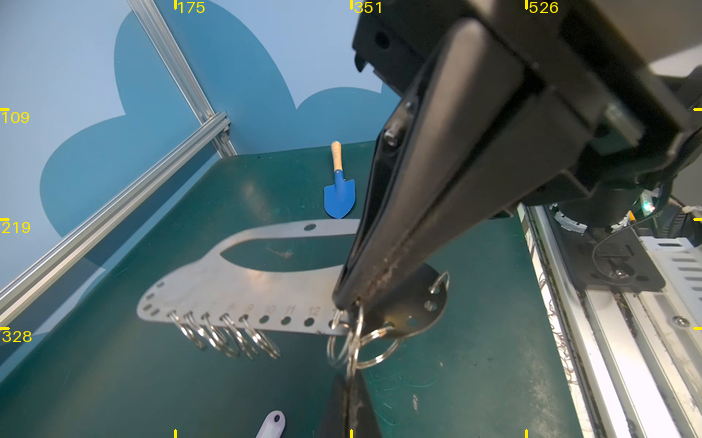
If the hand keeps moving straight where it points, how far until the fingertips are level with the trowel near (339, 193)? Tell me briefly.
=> 38 centimetres or so.
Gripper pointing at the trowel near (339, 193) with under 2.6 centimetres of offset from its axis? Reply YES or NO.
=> NO.
